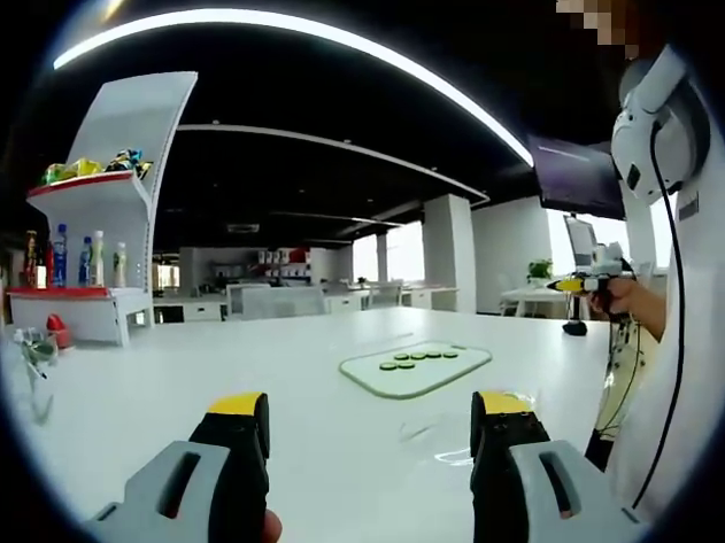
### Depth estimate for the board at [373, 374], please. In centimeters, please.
Roughly 39.8 cm from the viewpoint.

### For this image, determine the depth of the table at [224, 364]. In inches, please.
It's roughly 17.0 in from the lens.

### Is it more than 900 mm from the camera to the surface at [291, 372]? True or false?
false

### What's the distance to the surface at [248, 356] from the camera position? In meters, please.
0.504 m or so.

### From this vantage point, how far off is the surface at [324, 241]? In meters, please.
Estimated at 6.065 m.

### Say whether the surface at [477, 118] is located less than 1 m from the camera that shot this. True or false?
false

